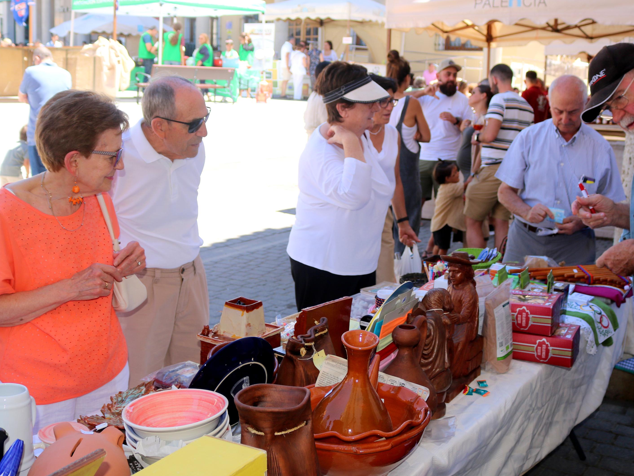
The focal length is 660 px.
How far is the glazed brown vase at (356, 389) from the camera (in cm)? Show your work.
Edges: (354, 330), (353, 435)
Actual size ≈ 23.1 cm
Size in pixels = √((354 − 353)² + (435 − 330)²) = 105 px
Depth = focal length × actual size / size in pixels = 660 × 23.1 / 105 = 145.2 cm
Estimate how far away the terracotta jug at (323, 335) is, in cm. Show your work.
Edges: (322, 317), (331, 354)
Actual size ≈ 10.7 cm
Size in pixels = √((331 − 322)² + (354 − 317)²) = 38 px
Depth = focal length × actual size / size in pixels = 660 × 10.7 / 38 = 185.8 cm
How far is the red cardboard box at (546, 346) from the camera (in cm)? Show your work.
Edges: (512, 339), (578, 346)
Actual size ≈ 23.6 cm
Size in pixels = √((578 − 512)² + (346 − 339)²) = 66 px
Depth = focal length × actual size / size in pixels = 660 × 23.6 / 66 = 236.0 cm
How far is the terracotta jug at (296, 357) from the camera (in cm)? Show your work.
Edges: (301, 334), (301, 386)
Actual size ≈ 13.0 cm
Size in pixels = 386 − 334 = 52 px
Depth = focal length × actual size / size in pixels = 660 × 13.0 / 52 = 165.0 cm
